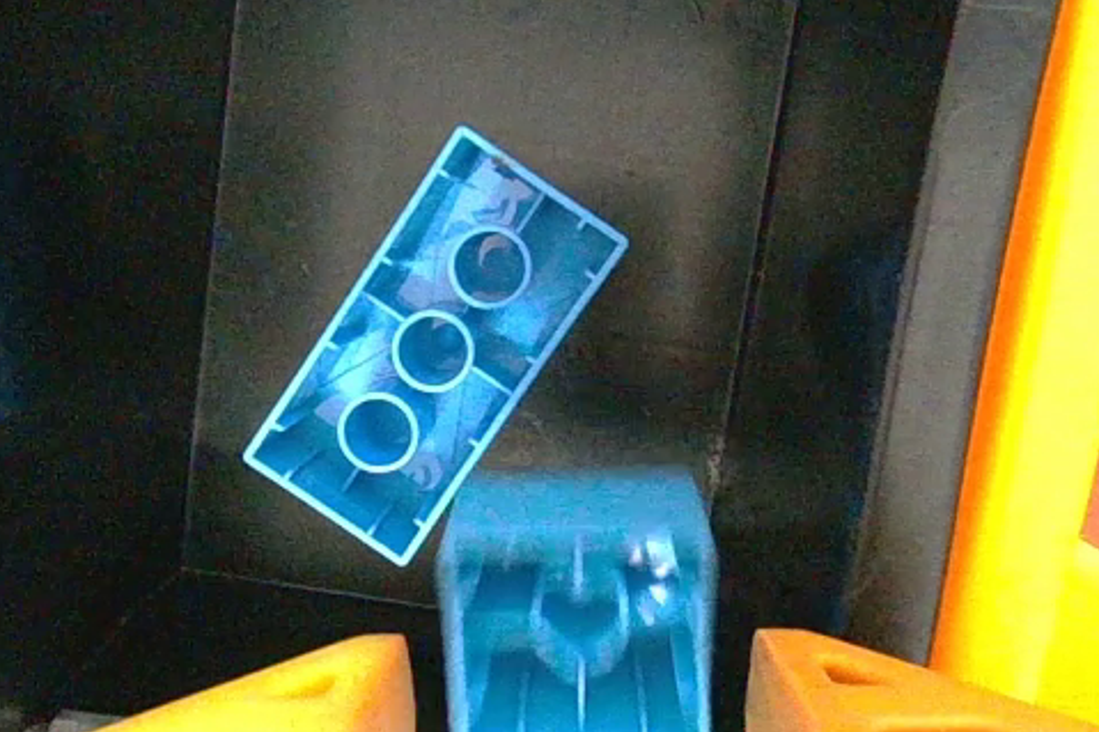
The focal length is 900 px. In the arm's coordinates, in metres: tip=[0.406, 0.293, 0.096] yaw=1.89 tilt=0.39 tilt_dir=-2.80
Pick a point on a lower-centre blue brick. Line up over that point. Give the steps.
Lower-centre blue brick: pixel (579, 595)
Spot straight below the gripper: (578, 573)
Offset right in the image ≈ 0.000 m
Offset up in the image ≈ -0.004 m
Image right, in the arm's axes = (cos(yaw), sin(yaw)) = (cos(1.89), sin(1.89)) = (-0.314, 0.949)
Image up, in the arm's axes = (-sin(yaw), cos(yaw)) = (-0.949, -0.314)
Move = offset right × image right + offset up × image up = 0.000 × (-0.314, 0.949) + (-0.004) × (-0.949, -0.314) = (0.004, 0.001) m
New position = tip + move = (0.406, 0.293) + (0.004, 0.001) = (0.410, 0.294) m
Length of the move = √(0.004² + 0.001²) = 0.004 m
Lined up to begin with (within 0.02 m)? 0.004 < 0.02, so yes
